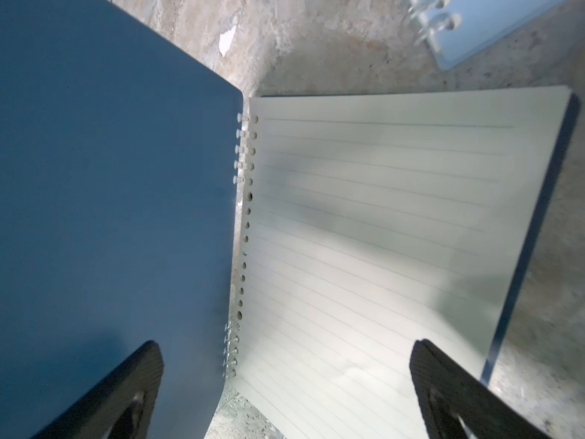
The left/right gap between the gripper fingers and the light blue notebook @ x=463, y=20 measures 7.3cm right.
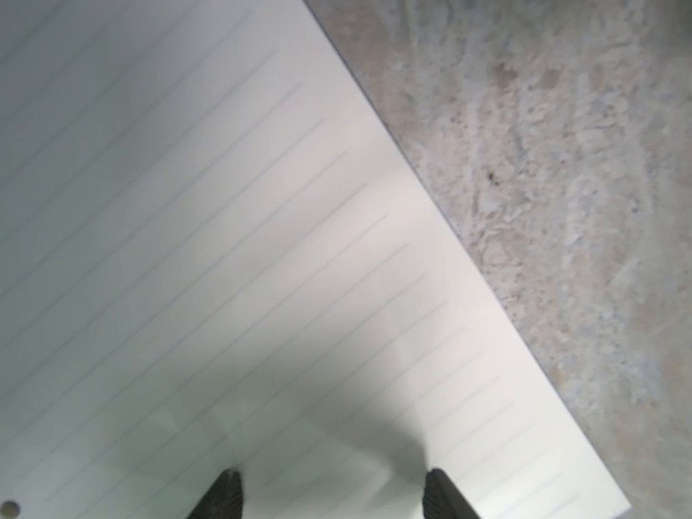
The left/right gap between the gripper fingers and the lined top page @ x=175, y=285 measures 4.3cm left.
